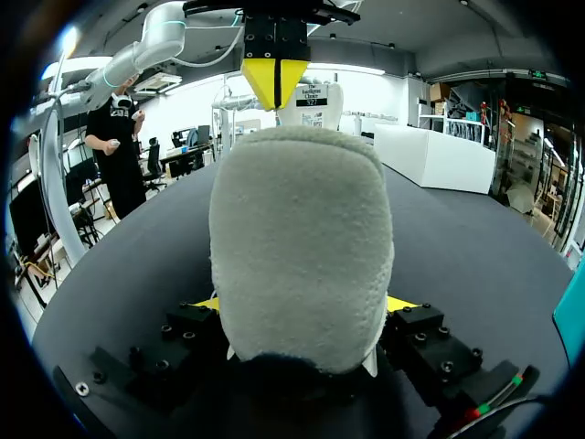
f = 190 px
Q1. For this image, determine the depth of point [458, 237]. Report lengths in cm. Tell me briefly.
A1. Maybe 21.2 centimetres.

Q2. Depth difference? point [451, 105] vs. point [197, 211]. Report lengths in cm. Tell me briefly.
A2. by 203.9 centimetres

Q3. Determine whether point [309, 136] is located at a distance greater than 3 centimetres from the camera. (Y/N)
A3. Y.

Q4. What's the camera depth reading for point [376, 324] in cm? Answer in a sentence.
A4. I'd say 6.1 centimetres.

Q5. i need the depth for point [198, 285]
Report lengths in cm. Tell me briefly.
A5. 15.1 centimetres.

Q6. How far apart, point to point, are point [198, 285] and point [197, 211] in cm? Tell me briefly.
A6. Best guess: 18.0 centimetres.

